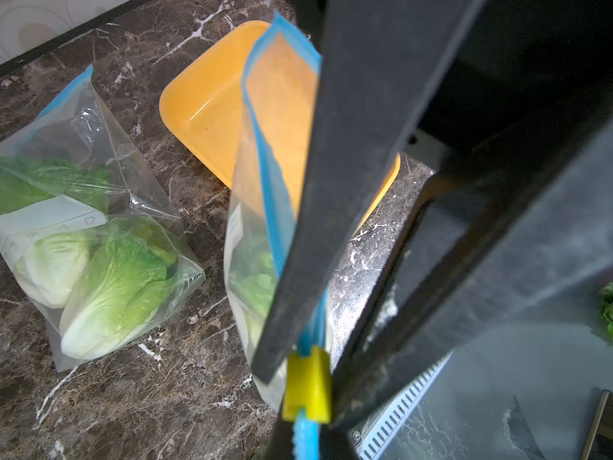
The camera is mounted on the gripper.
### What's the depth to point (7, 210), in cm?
29.7

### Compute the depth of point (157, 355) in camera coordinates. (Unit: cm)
39.1

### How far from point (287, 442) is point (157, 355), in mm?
417

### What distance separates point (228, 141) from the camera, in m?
0.458

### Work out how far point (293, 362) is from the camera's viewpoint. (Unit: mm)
71

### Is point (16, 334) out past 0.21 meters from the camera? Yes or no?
yes

